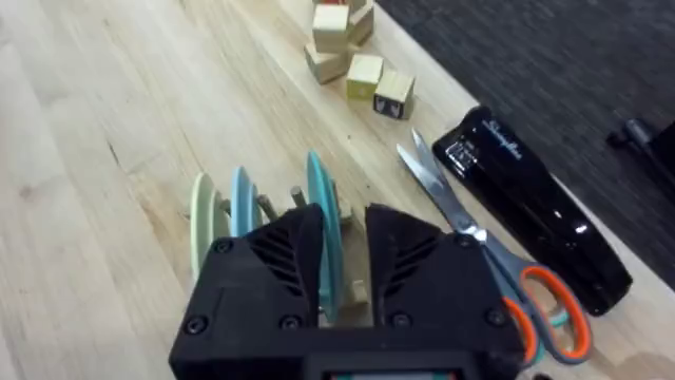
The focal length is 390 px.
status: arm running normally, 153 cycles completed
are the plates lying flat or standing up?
standing up
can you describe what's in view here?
a black two-fingered gripper is over a light wooden table, right by a few plates held in a rack. there's a pair of scissors and a stapler to the right, and some small wooden blocks near the top. a dark floor shows past the table edge.
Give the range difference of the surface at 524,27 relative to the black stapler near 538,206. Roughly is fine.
The surface at 524,27 is 1.24m farther back.
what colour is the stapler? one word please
black
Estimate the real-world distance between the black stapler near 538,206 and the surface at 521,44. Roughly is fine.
Close to 1.44m.
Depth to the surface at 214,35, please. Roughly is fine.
The depth is 0.43m.
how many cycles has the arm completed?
153 cycles
